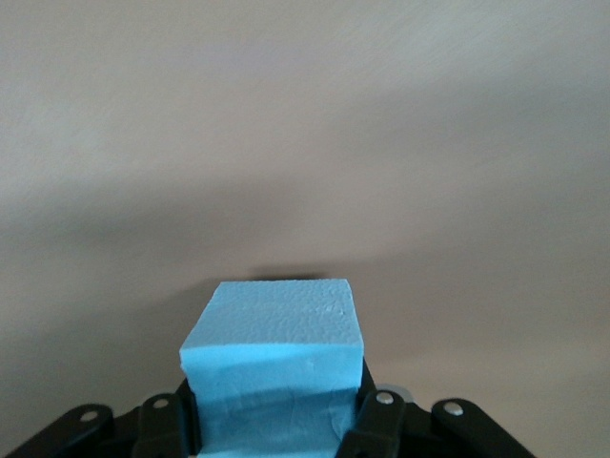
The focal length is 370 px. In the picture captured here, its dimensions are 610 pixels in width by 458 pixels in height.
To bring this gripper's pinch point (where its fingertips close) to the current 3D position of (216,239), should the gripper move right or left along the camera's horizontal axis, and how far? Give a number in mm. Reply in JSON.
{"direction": "left", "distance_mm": 34}

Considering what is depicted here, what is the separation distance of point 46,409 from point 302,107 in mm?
212

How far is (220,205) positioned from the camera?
0.588 feet

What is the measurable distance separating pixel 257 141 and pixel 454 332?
0.148 meters

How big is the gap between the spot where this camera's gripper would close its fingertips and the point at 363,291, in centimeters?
5.8

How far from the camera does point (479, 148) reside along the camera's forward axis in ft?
0.589

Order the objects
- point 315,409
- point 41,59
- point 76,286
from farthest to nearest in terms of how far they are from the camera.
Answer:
point 76,286 → point 41,59 → point 315,409

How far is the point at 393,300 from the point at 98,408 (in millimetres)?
141

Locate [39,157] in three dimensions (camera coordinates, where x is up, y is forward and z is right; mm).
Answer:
(33, 168, -123)

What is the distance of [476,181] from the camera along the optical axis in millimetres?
184

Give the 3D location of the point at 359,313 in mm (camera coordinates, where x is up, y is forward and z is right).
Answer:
(-44, 198, 28)

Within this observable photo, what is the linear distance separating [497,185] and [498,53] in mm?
62

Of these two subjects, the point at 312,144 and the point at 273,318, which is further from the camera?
the point at 312,144

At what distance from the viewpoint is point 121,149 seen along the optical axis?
0.556 ft

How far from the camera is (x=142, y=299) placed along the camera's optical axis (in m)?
0.189

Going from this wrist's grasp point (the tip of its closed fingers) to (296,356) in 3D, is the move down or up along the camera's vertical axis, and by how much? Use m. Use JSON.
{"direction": "up", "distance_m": 0.019}

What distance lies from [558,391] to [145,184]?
10.33 inches

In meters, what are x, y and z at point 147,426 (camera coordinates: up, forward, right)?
(-0.053, 0.099, -0.044)

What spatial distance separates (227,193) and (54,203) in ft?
0.269

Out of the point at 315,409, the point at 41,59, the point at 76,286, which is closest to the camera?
the point at 315,409

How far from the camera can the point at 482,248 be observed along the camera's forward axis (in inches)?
7.63

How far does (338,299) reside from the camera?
0.482 ft

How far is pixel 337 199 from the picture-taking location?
0.182m

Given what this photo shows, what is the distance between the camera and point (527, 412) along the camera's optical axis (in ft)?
0.736

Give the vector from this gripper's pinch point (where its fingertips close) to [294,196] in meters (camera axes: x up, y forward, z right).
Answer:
(0.077, 0.017, 0.005)

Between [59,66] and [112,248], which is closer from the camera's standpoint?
[59,66]

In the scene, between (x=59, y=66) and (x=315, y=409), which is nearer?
(x=315, y=409)
